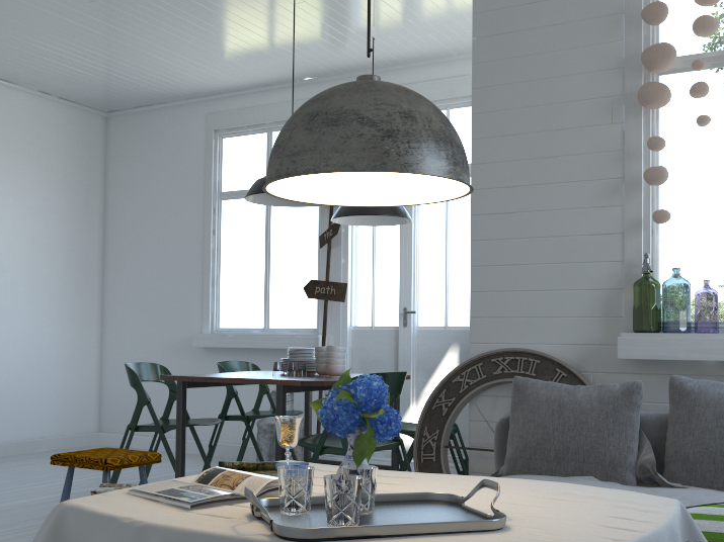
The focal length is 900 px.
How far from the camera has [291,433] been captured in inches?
109

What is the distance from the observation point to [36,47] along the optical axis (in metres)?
7.72

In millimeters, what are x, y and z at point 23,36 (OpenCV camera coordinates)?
(-2827, -1959, 7465)

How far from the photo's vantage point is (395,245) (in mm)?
8179

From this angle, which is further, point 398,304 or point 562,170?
point 398,304

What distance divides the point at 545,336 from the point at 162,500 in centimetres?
305

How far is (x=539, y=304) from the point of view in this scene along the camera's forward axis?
5023mm

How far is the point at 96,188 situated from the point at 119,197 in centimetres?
28

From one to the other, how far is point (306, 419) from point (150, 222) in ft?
11.6

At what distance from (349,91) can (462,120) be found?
5676 millimetres

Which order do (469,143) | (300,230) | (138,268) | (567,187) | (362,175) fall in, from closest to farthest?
(362,175), (567,187), (469,143), (300,230), (138,268)

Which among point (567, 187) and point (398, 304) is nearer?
point (567, 187)

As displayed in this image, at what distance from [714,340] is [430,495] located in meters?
2.49

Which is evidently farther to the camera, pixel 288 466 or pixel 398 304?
pixel 398 304

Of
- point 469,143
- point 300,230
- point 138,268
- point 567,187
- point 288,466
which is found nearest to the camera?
point 288,466

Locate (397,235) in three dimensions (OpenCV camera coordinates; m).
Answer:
(0.32, -0.32, 8.18)

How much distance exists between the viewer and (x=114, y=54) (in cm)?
791

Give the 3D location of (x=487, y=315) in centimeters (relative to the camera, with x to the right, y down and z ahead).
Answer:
(71, 26, 516)

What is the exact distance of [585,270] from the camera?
4916 millimetres

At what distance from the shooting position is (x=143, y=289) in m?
9.50

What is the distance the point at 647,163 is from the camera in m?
4.83

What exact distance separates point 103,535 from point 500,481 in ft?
4.19

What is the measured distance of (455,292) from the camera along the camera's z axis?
7.87 m
